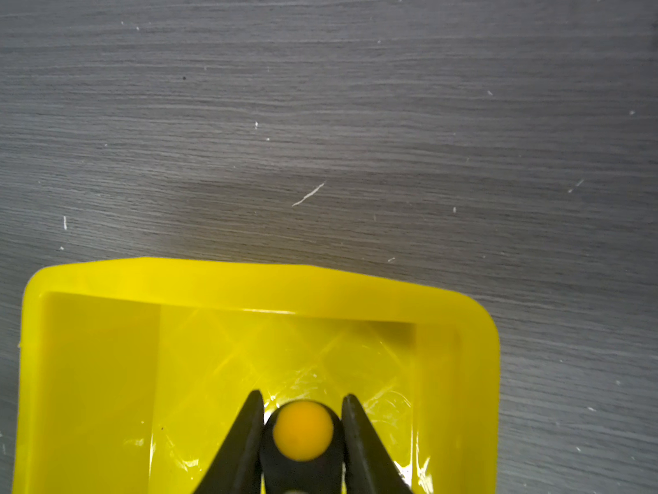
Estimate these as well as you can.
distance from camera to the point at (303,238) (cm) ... 15.9
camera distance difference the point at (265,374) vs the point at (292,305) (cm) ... 6.7
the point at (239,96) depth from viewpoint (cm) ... 16.9
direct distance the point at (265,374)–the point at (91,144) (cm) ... 19.1
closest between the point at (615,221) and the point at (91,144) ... point at (615,221)
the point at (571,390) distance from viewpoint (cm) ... 13.7
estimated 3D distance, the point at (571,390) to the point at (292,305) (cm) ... 14.3
